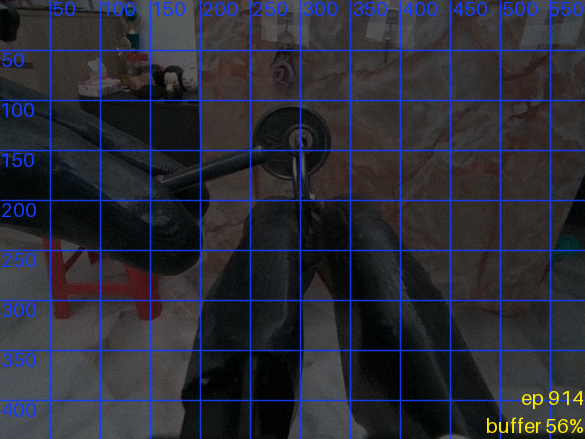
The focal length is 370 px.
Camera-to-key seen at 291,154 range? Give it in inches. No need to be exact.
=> 4 inches
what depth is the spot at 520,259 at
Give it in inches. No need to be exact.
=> 37 inches
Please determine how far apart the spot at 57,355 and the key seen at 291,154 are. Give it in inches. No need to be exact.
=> 50 inches
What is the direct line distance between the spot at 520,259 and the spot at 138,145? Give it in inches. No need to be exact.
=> 41 inches
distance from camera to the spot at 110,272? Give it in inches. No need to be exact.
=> 55 inches
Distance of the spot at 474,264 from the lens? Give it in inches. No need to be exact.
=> 37 inches
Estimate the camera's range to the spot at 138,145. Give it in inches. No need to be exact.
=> 4 inches
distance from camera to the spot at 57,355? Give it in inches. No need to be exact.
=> 42 inches
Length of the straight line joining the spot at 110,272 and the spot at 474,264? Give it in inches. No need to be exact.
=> 50 inches
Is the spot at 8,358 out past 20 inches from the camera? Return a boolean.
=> true
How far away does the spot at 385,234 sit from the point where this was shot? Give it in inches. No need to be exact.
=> 3 inches
